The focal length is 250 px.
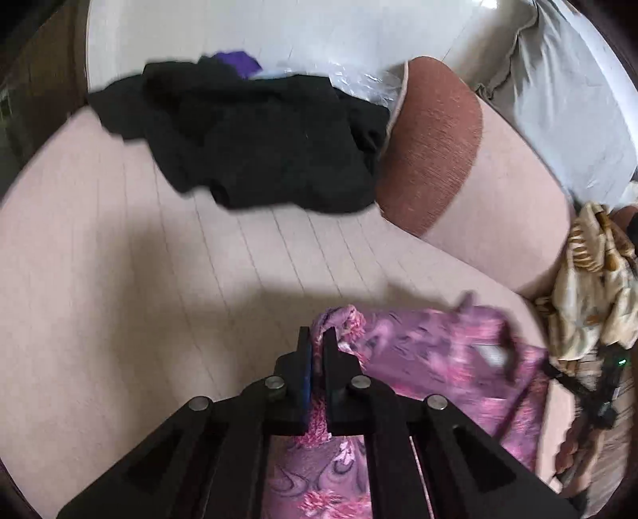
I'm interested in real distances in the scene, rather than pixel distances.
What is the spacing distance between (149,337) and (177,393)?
0.047 m

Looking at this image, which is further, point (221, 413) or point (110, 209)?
point (110, 209)

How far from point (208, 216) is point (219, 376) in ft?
0.461

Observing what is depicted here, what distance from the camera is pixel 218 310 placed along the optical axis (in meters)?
0.181

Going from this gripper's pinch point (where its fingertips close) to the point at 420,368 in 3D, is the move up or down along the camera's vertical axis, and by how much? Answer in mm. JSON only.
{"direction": "down", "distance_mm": 30}

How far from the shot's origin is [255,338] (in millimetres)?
183

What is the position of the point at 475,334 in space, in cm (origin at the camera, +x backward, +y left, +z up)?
(-17.0, -13.5, -5.6)

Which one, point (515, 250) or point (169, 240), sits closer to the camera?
point (169, 240)

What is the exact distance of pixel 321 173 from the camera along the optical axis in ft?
0.710

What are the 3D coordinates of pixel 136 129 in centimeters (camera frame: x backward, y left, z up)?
(-18.7, 19.9, 15.4)

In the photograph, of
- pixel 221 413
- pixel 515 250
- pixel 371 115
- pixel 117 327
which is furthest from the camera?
pixel 515 250

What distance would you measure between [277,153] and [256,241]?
82 mm

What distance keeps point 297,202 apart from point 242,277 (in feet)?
0.269

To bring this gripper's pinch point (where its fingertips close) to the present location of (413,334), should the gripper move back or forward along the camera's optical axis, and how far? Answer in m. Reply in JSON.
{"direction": "forward", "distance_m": 0.024}

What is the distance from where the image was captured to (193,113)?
17.2 centimetres

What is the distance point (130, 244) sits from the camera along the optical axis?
0.171 metres

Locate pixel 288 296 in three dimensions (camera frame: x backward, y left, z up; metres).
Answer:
(-0.211, 0.024, -0.024)

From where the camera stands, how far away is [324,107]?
0.703 ft

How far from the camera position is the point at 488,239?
0.314 meters

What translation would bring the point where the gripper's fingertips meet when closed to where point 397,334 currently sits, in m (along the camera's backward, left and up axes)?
(-0.021, -0.054, -0.009)

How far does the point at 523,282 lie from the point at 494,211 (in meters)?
0.217

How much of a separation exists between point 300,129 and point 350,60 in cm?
32.1

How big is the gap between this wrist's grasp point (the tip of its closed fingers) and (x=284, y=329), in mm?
71

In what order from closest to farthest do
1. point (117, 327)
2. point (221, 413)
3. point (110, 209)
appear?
point (221, 413) → point (117, 327) → point (110, 209)

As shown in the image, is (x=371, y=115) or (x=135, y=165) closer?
(x=135, y=165)

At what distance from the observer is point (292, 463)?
0.320ft

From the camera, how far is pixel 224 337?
6.85 inches
